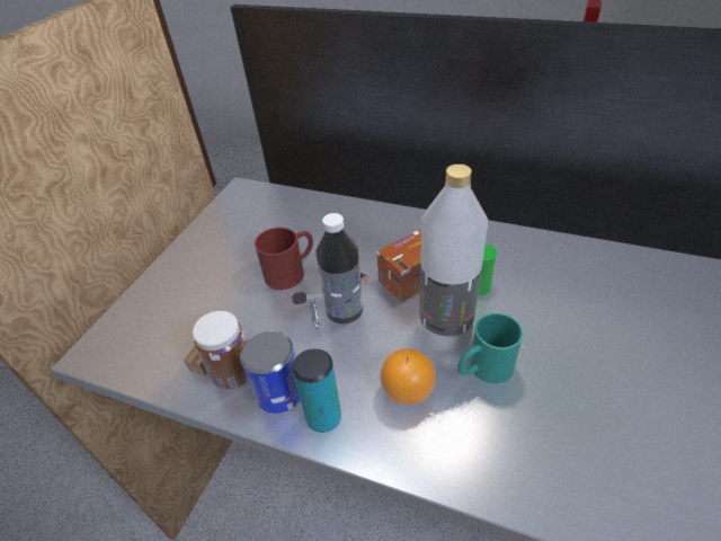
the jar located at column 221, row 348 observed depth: 71.0 centimeters
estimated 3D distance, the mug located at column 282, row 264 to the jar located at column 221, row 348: 22.0 centimeters
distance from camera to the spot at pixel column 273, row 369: 66.6 centimeters
